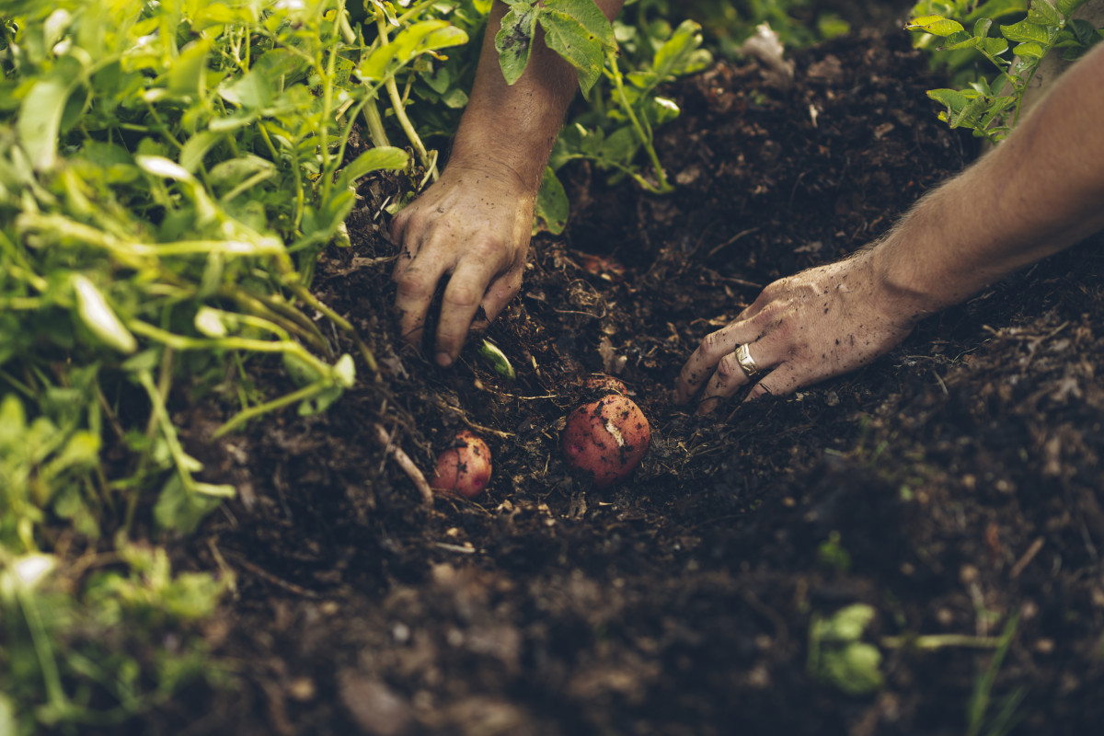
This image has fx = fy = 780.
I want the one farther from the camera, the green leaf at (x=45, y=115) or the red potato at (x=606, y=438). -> the red potato
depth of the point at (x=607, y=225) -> 71.5 centimetres
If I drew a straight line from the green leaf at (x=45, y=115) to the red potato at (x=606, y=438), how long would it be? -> 36.3 centimetres
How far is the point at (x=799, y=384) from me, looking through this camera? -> 54.8 centimetres
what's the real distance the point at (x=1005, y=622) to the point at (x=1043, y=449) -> 9.7 centimetres
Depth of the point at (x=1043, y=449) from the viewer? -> 41.3 centimetres
